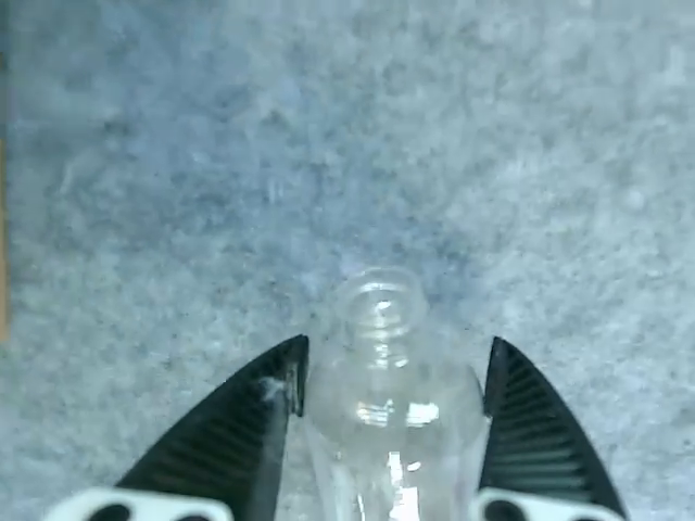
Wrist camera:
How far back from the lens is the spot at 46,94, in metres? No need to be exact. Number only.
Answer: 0.11
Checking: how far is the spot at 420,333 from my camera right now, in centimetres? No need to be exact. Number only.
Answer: 12
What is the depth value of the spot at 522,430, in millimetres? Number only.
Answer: 91
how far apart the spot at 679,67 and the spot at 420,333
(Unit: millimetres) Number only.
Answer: 81
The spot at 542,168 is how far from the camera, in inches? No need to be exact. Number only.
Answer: 4
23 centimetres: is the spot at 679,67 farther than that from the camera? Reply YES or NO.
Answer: NO
